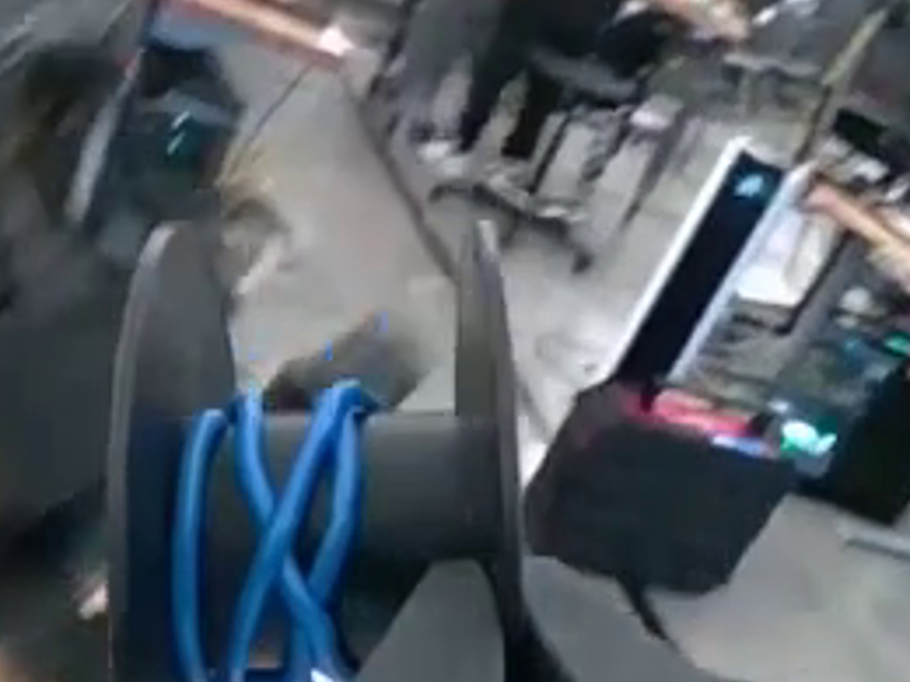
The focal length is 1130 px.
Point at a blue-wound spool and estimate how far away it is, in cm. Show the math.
Position in the image: (299, 585)
Edges: (174, 555), (341, 571)
Apparent span = √((341 − 174)² + (571 − 555)²) = 168 px
True span ≈ 1.8 cm
Depth = focal length × true span ÷ apparent span = 1130 × 1.8 ÷ 168 = 12.1 cm
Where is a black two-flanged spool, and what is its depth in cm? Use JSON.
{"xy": [439, 515], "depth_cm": 12.0}
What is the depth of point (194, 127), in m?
2.619
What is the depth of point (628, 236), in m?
4.840
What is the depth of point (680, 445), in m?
2.344
